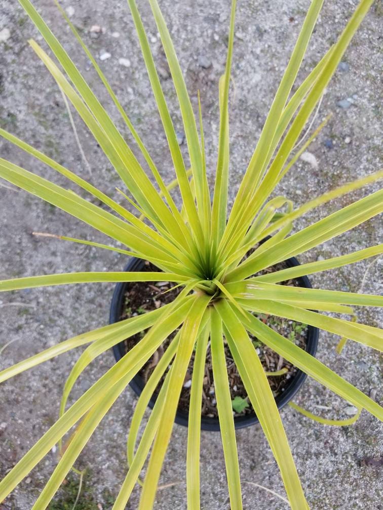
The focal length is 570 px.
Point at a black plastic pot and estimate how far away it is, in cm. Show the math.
Location: (210, 421)
Endpoints: (109, 321), (302, 382)
Apparent span = √((302 - 109)² + (382 - 321)²) = 202 px
True span ≈ 21.0 cm
Depth = focal length × true span / apparent span = 570 × 21.0 / 202 = 59.3 cm
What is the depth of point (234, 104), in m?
0.72
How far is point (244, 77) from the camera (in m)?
0.72
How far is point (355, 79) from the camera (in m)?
0.72
